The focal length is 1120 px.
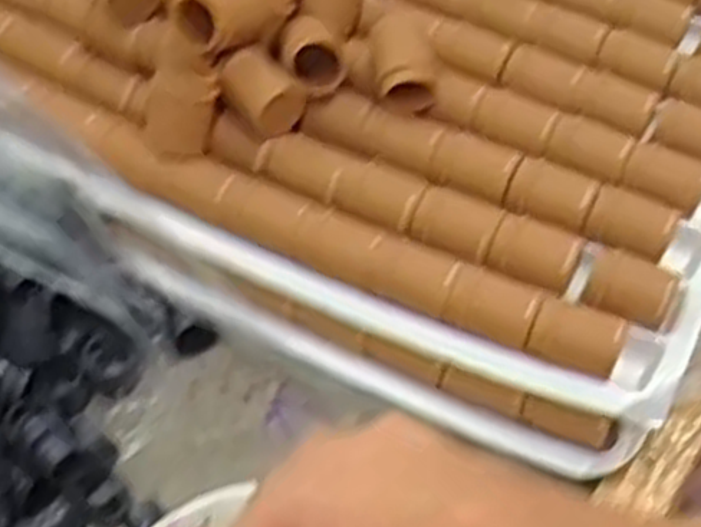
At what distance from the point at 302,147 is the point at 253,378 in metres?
0.099

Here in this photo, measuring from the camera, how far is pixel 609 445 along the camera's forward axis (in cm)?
42.6

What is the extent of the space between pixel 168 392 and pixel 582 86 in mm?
221

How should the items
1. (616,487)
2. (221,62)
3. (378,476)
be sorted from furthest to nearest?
(221,62) > (616,487) > (378,476)

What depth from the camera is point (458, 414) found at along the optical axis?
1.441 ft

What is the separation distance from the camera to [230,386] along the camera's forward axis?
468mm

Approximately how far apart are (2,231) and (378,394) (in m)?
0.158

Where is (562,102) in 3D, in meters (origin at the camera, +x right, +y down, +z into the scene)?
(0.093, -0.070, 0.489)

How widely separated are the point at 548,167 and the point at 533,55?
64 millimetres

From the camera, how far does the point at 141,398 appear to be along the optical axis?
1.525 feet

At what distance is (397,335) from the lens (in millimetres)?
440

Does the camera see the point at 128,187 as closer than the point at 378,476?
No

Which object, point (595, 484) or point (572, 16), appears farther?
point (572, 16)

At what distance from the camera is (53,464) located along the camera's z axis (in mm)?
414

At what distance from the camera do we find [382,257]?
0.442m

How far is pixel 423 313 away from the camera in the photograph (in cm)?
43.8

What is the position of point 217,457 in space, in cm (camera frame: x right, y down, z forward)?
(-5.3, 7.8, 44.8)

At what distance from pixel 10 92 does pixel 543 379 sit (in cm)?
24.7

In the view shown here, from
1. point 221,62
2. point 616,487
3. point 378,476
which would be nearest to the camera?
point 378,476

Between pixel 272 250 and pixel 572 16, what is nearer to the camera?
pixel 272 250

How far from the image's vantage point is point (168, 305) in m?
0.462

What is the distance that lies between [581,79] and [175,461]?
9.34 inches

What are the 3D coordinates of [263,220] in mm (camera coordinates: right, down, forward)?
(-35, -17, 454)
